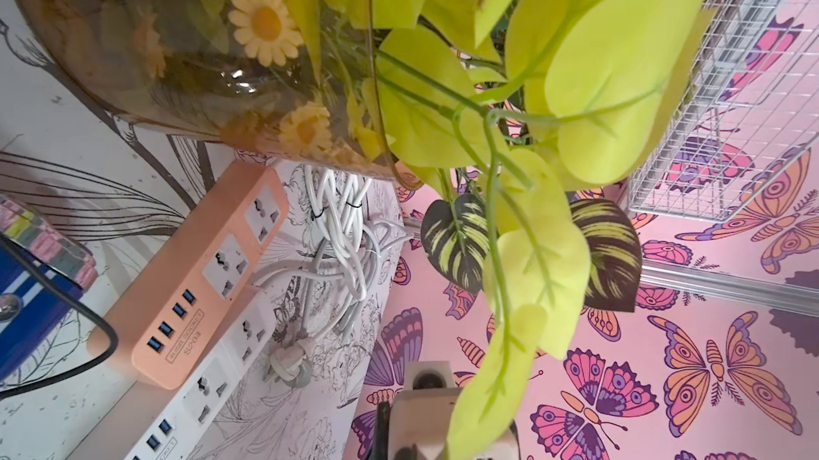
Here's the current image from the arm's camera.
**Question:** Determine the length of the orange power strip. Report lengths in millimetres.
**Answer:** 155 mm.

